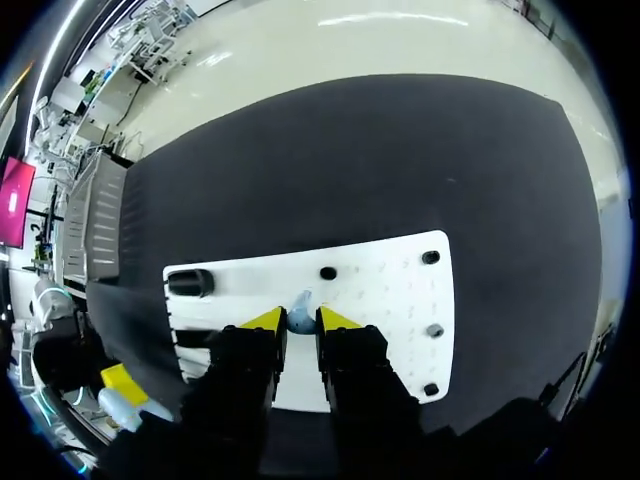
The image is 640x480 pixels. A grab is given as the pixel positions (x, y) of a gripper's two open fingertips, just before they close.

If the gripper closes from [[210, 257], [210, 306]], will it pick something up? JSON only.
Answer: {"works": true}

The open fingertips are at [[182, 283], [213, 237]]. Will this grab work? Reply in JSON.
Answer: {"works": false, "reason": "finger_hits_object"}

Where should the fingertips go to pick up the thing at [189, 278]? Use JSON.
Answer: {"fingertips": [[196, 258], [200, 305]]}

